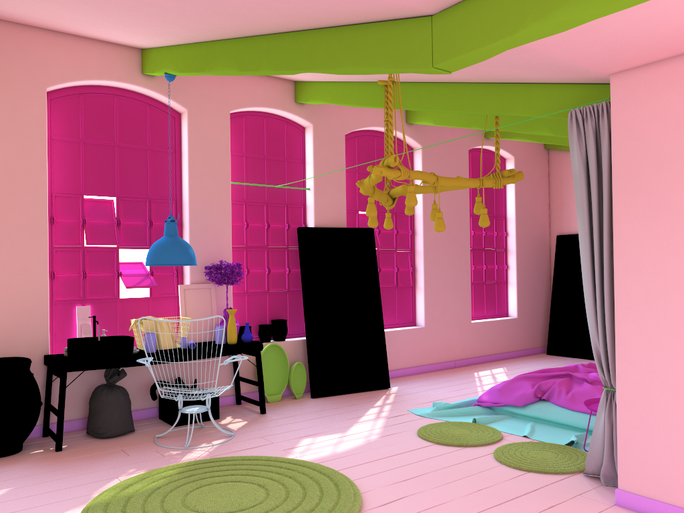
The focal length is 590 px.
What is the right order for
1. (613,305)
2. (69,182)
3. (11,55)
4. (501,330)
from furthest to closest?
(501,330) > (69,182) > (11,55) > (613,305)

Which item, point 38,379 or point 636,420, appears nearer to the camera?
point 636,420

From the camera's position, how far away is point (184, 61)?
18.5ft

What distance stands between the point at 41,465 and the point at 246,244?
3.50m

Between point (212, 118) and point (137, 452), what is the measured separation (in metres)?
3.89

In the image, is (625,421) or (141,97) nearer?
(625,421)

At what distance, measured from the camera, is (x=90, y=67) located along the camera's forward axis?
6.30 meters

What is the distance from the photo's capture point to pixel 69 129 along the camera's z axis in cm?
636

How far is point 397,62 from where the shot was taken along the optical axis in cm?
326

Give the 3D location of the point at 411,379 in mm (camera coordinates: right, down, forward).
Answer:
(1014, 1698, 8692)

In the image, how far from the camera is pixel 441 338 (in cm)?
943

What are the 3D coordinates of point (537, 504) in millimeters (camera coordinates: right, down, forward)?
(1336, 1650, 4051)

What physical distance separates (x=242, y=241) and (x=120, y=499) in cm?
396

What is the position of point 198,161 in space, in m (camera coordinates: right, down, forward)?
(-1.70, -1.20, 7.01)

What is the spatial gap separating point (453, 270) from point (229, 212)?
405 centimetres

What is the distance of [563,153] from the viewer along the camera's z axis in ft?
36.2

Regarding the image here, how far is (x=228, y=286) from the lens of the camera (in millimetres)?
7217

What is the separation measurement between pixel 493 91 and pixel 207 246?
3.70 meters

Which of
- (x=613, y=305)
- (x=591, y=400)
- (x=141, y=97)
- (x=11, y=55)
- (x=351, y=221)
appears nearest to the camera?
(x=613, y=305)

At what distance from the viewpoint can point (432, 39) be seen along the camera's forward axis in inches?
120

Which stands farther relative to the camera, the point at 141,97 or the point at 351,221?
the point at 351,221

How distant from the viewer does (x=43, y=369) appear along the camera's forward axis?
5.97 m

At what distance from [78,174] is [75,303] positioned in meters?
1.40
